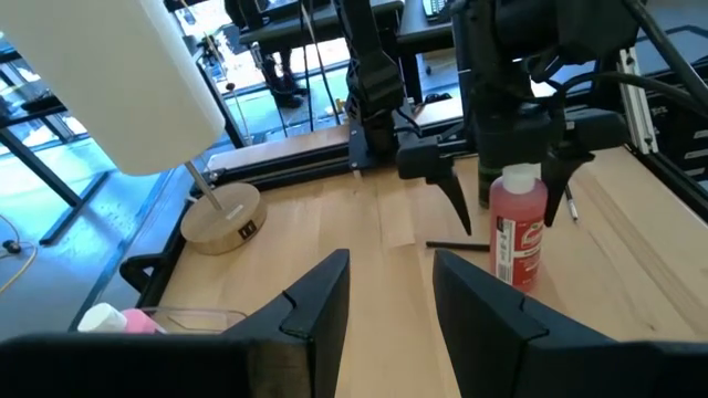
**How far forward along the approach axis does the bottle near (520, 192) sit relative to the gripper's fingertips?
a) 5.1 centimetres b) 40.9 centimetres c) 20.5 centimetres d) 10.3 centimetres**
c

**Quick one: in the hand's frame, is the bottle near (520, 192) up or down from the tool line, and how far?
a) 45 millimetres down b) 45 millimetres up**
a

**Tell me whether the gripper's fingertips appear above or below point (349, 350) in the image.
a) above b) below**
a

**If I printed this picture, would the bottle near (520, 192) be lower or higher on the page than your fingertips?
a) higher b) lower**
a

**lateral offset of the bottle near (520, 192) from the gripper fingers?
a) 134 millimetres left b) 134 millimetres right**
b

